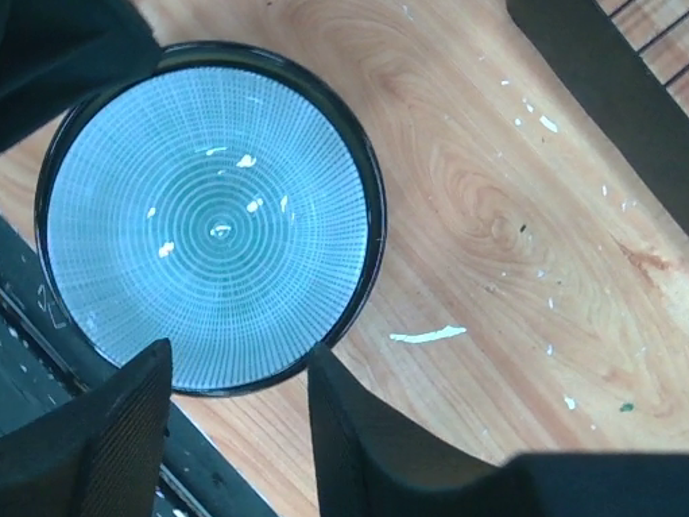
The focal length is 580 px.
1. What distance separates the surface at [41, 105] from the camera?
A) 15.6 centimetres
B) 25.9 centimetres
A)
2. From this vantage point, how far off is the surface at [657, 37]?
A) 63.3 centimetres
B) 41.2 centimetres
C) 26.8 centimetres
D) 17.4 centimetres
C)
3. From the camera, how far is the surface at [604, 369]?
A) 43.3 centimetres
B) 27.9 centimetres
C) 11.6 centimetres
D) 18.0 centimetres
B)
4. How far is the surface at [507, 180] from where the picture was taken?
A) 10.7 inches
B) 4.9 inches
A)
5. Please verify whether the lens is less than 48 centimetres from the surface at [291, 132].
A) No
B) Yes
B)
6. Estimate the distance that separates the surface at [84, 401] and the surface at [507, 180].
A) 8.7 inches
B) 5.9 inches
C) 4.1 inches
A)
